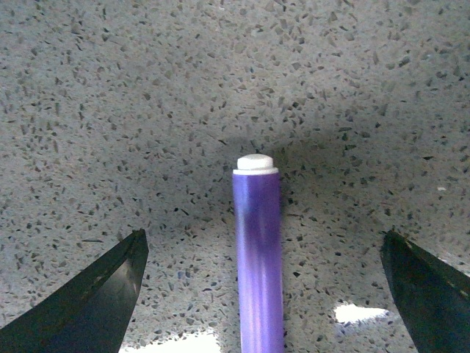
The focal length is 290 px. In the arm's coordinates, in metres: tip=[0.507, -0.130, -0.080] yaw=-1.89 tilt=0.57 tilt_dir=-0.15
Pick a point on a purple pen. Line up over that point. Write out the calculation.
Purple pen: at (257, 189)
Where the gripper would land: (260, 242)
Error right in the image ~ -0.002 m
Error up in the image ~ 0.018 m
Image right, in the arm's axes = (cos(yaw), sin(yaw)) = (cos(-1.89), sin(-1.89)) = (-0.314, -0.949)
Image up, in the arm's axes = (-sin(yaw), cos(yaw)) = (0.949, -0.314)
Move = error right * image right + error up * image up = -0.002 * (-0.314, -0.949) + 0.018 * (0.949, -0.314) = (0.018, -0.004) m
New position = tip + move = (0.507, -0.130) + (0.018, -0.004) = (0.525, -0.134) m
Distance to move = sqrt(0.018**2 + (-0.004)**2) = 0.018 m
Lined up already (within 0.02 m)? 0.018 < 0.02, so yes
